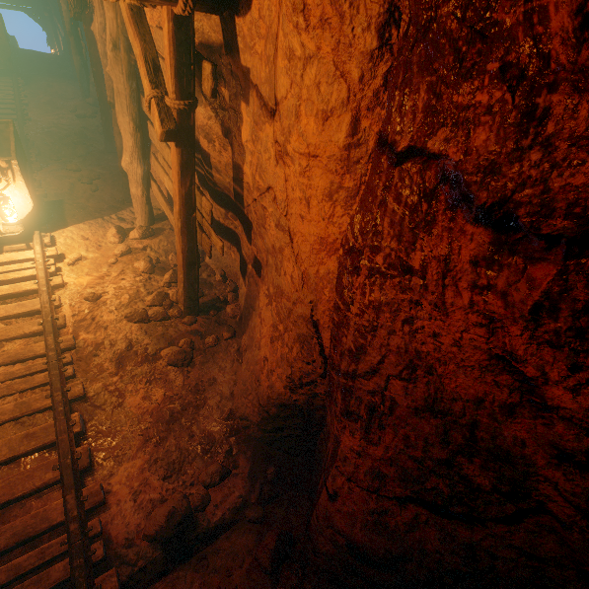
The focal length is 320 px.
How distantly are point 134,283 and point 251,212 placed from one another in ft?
8.29

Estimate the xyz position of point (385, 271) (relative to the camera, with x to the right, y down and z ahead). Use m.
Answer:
(0.51, -0.13, 1.80)

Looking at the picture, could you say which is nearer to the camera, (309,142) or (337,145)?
(337,145)

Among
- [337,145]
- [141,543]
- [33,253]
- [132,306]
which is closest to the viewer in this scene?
[337,145]

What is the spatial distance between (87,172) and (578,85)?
878 centimetres

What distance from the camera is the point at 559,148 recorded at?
3.19 ft

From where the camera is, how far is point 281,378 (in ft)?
10.5

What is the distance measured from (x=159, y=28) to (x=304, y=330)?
3.68 m

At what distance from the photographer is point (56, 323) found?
13.9ft

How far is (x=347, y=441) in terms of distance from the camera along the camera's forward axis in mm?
2388

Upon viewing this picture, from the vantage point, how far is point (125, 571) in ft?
9.10

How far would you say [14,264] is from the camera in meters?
4.81

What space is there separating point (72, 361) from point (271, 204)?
3246mm

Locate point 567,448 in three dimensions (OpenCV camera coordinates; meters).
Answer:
(1.10, 0.62, 1.30)

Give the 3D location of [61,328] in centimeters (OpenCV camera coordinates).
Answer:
(-320, 46, 426)

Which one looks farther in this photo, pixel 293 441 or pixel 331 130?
pixel 293 441

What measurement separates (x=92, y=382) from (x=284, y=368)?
258 centimetres

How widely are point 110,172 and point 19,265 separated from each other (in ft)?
12.1

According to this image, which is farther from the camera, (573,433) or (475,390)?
(475,390)

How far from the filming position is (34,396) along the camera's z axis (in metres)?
3.52

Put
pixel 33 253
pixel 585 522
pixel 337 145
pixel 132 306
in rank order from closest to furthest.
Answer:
pixel 585 522
pixel 337 145
pixel 132 306
pixel 33 253

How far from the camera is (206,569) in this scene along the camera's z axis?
285 centimetres

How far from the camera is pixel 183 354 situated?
4233 mm
